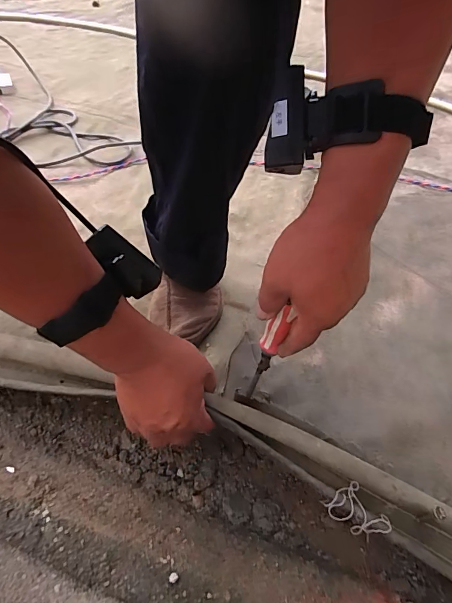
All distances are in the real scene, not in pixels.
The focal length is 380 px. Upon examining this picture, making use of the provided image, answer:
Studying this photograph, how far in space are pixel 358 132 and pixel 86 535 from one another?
406mm

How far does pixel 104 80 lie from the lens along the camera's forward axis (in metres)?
1.087

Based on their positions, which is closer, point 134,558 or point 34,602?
point 34,602

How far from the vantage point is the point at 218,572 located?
341mm

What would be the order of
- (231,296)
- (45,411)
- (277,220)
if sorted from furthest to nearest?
1. (277,220)
2. (231,296)
3. (45,411)

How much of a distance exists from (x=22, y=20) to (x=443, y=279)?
1.768m

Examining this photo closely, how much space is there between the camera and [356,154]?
248 mm

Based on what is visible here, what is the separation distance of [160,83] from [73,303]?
0.711 ft

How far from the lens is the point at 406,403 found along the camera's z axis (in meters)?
0.483

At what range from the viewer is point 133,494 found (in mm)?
386

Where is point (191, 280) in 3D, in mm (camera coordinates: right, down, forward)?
(-44, -27, 485)

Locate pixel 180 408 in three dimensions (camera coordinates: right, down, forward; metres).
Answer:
(-0.040, 0.095, 0.340)

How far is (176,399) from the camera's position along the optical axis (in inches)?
13.27

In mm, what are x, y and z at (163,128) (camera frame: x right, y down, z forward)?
(-60, -167, 367)

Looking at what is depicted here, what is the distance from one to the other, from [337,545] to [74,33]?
1799 millimetres

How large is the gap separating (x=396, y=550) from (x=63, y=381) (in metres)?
0.390

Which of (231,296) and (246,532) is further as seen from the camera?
(231,296)

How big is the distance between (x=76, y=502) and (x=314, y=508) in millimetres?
242

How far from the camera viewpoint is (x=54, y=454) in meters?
0.410

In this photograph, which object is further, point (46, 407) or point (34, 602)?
point (46, 407)

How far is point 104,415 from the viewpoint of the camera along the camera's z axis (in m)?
0.453

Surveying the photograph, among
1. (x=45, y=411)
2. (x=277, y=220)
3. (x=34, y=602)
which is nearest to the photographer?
(x=34, y=602)

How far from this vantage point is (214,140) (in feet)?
1.173
